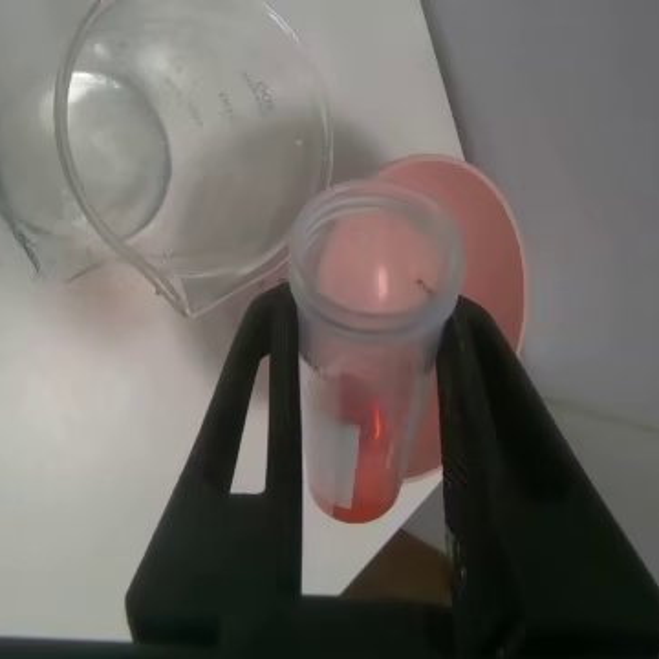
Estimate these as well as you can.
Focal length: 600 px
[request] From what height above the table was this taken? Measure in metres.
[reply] 0.250 m
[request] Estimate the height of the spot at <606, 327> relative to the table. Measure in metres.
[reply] 0.072 m
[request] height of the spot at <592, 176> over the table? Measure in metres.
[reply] 0.080 m
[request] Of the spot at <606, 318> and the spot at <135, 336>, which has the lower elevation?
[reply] The spot at <135, 336>
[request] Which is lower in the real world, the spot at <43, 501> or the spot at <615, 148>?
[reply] The spot at <43, 501>
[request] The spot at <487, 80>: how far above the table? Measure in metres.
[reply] 0.028 m
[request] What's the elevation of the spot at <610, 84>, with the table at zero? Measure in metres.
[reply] 0.097 m
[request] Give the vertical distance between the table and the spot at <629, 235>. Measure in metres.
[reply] 0.095 m
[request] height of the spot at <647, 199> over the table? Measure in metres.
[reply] 0.107 m
